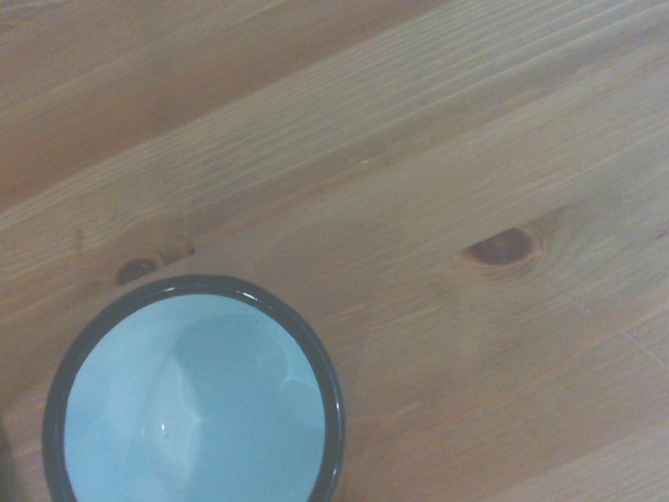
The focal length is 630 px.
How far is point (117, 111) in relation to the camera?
0.293 meters

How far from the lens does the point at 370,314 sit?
0.870 ft

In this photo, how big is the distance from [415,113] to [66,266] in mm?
168

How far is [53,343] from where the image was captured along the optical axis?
10.84 inches

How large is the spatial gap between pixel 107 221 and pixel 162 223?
0.083 ft

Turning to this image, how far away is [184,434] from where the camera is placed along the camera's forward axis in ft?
0.849

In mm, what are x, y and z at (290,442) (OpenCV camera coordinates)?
(-16, 74, 255)

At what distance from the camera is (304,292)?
270 millimetres

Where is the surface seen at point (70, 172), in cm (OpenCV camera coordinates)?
(-11.8, -3.9, 29.0)

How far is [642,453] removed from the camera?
0.808 feet

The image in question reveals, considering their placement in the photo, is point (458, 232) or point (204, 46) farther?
point (204, 46)

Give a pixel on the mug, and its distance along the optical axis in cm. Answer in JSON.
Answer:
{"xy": [193, 402], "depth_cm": 26.1}

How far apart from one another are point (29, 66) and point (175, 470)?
7.83 inches

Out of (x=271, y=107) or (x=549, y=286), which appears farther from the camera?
(x=271, y=107)

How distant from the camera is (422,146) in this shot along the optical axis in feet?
0.907

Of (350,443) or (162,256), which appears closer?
(350,443)

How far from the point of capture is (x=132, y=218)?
11.14 inches

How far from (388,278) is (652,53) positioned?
0.150m
